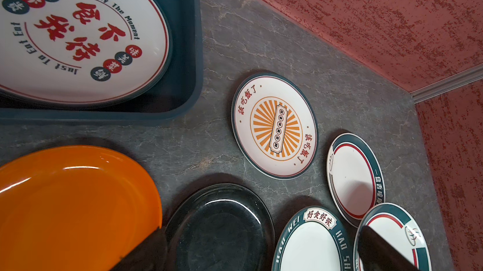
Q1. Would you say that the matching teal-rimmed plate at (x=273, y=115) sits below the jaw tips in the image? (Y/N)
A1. N.

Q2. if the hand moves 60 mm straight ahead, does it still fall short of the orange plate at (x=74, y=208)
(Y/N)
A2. Y

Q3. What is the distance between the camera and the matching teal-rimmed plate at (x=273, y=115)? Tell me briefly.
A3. The depth is 353 mm.

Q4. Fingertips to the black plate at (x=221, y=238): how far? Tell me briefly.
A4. The gap is 187 mm.

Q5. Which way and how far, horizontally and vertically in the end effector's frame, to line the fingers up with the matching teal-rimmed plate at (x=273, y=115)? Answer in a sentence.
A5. Move the gripper 23 mm to the right and 53 mm down.

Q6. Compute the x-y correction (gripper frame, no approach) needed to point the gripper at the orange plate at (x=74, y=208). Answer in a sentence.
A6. It's 181 mm to the left and 63 mm down in the gripper's frame.

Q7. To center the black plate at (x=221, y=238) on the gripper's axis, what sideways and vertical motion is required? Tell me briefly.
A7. You'd move 52 mm to the left and 146 mm down.

